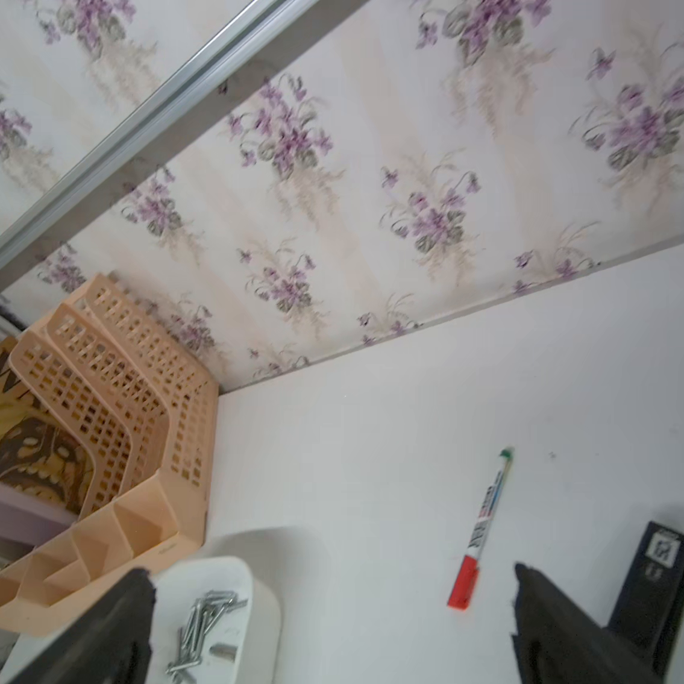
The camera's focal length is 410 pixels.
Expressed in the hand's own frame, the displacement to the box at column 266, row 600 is 59 millimetres left, 297 millimetres down and 203 millimetres forward.
